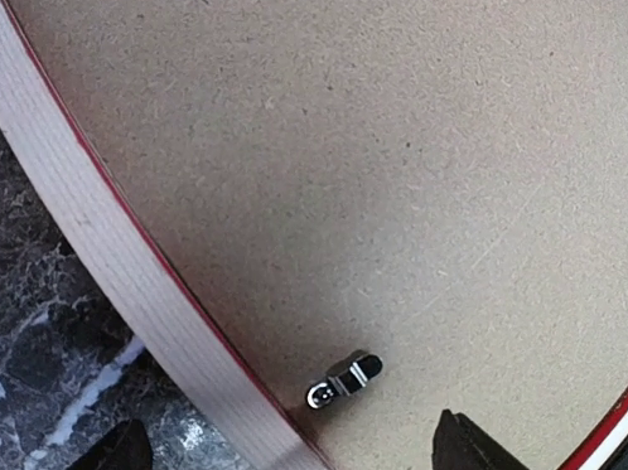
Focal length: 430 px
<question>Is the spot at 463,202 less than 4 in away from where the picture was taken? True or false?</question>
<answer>False</answer>
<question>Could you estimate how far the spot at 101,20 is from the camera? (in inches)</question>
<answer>Around 3.7 in</answer>
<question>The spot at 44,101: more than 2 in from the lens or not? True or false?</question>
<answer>True</answer>
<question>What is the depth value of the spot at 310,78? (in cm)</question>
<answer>Around 11.1 cm</answer>
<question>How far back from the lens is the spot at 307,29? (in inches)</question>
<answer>Around 4.3 in</answer>
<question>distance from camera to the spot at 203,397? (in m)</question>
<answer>Around 0.102 m</answer>
